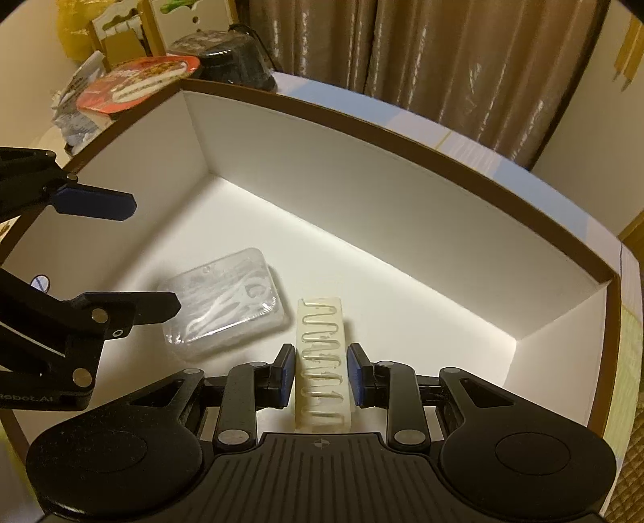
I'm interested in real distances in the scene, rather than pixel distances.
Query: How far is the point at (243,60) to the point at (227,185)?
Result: 18.6 cm
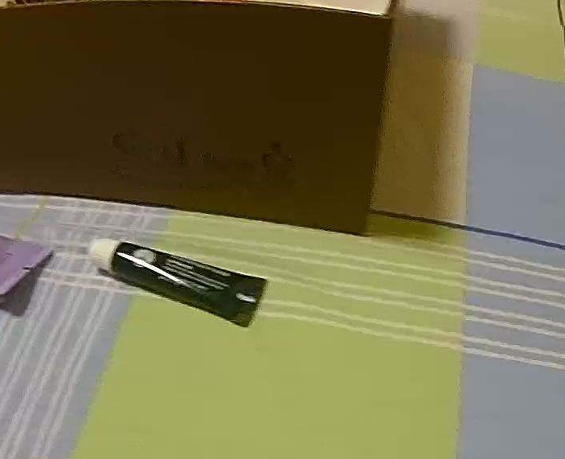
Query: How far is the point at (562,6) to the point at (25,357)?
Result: 52.4 cm
